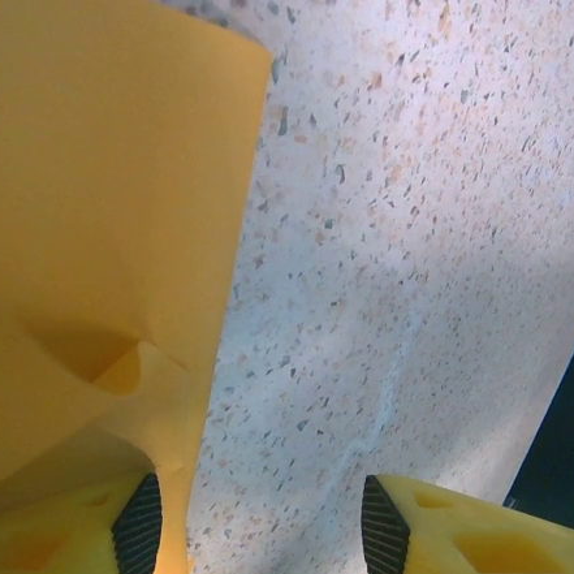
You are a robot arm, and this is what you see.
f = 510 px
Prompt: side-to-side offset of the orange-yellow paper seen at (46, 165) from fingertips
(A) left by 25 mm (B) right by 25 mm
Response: A

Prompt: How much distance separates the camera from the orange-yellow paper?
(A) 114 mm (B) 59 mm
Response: B

